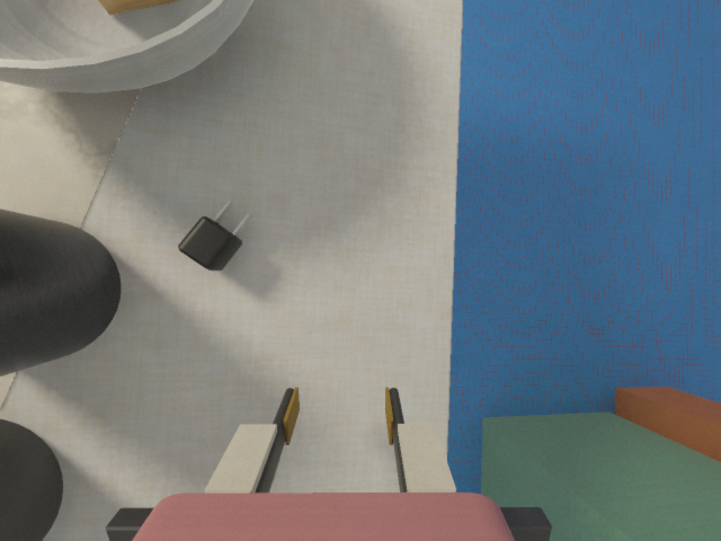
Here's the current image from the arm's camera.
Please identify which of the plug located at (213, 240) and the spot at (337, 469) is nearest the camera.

the plug located at (213, 240)

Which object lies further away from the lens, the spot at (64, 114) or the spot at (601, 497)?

the spot at (601, 497)

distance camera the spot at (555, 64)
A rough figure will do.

109 cm

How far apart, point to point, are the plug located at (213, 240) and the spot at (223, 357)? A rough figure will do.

7 cm

